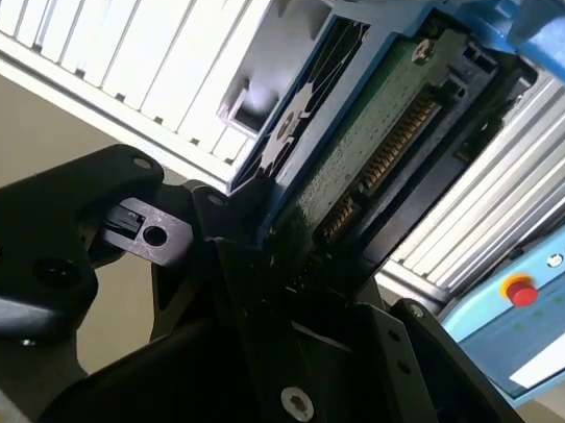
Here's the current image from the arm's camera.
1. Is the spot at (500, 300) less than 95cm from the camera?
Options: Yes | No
Yes
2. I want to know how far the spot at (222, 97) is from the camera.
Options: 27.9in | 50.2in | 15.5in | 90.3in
15.5in
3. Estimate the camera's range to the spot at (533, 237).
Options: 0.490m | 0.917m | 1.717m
0.490m
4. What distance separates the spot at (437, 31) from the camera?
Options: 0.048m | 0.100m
0.100m
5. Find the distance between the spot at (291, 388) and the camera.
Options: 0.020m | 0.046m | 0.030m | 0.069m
0.069m
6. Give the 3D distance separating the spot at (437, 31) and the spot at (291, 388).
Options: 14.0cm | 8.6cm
8.6cm
